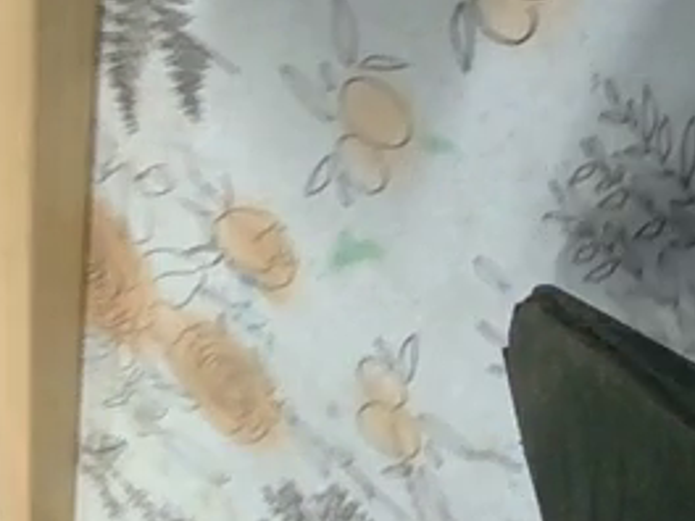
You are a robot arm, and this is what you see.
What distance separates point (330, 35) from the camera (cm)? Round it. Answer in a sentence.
From the viewpoint of this photo, point (330, 35) is 17 centimeters away.
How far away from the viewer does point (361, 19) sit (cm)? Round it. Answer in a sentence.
In this image, the depth of point (361, 19) is roughly 16 centimeters.
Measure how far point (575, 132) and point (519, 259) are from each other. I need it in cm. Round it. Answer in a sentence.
A straight line from point (575, 132) to point (519, 259) would be 2 centimeters long.
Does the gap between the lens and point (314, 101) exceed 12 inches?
No.
